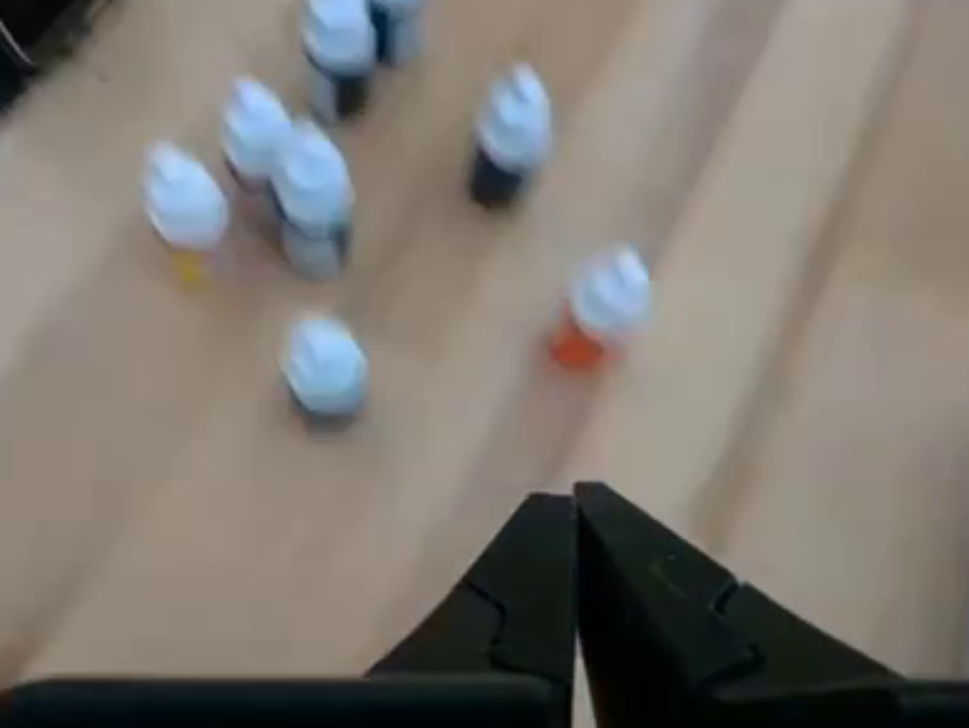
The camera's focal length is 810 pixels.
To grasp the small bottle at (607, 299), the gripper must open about 2 cm.
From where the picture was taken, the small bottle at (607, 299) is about 19 cm away.
